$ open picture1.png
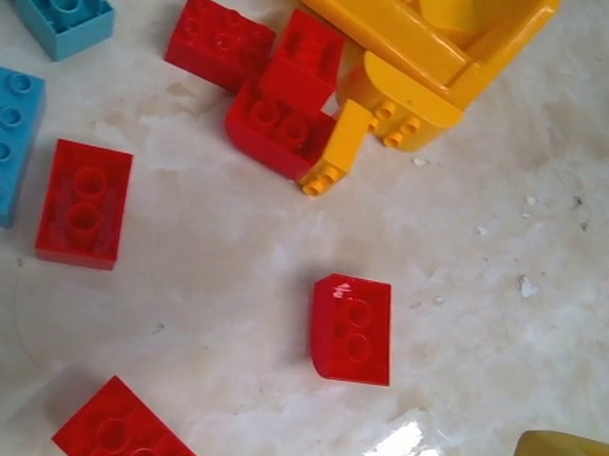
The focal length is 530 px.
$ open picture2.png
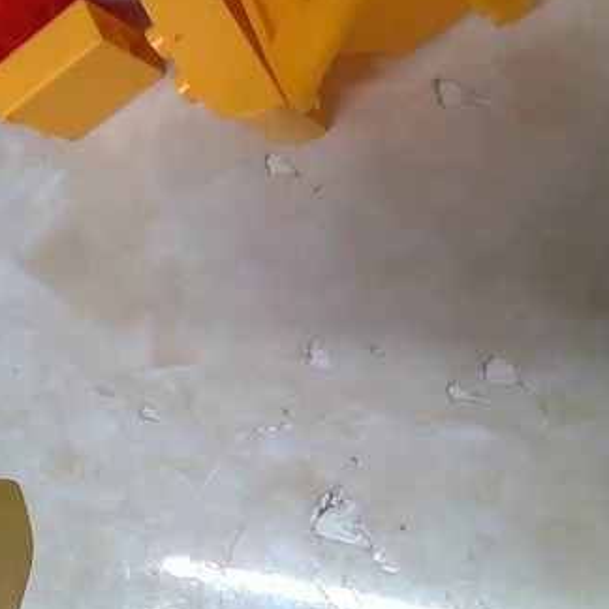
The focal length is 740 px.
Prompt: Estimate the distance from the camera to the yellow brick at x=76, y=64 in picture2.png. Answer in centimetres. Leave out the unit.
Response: 20.1

